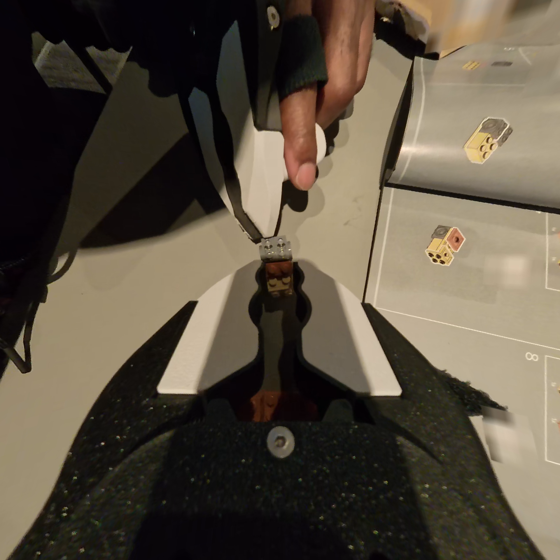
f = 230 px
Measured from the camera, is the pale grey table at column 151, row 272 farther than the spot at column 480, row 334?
yes
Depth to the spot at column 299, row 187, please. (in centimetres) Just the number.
13
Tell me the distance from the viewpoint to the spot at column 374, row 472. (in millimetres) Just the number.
46
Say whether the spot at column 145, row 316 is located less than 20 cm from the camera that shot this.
yes
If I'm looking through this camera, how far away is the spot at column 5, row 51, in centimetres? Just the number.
15
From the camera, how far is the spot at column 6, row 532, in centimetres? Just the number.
13
